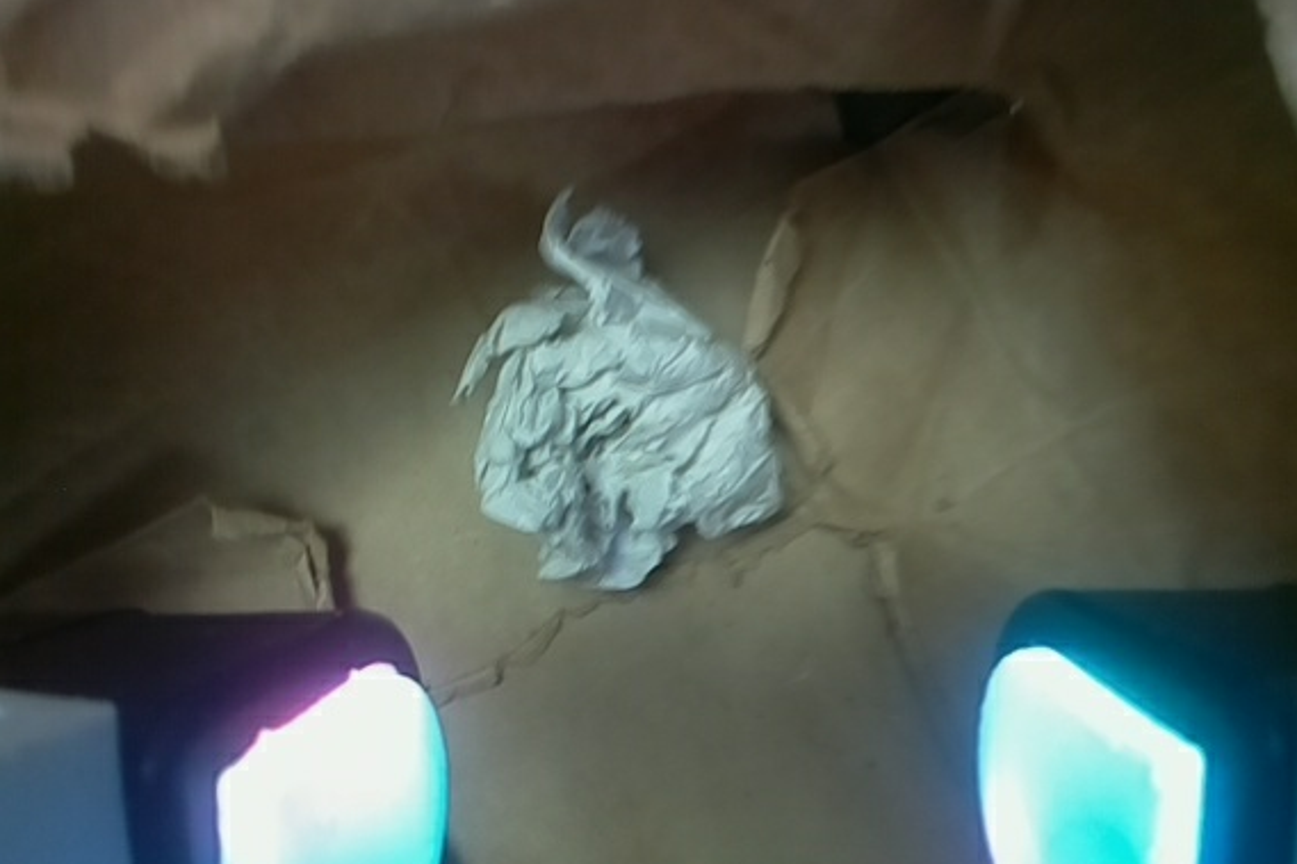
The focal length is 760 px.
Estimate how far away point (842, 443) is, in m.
0.156
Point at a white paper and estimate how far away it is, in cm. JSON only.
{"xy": [621, 422], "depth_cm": 13.4}
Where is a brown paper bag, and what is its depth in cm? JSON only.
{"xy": [1088, 343], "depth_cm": 15.2}
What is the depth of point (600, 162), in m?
0.159
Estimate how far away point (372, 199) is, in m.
0.154
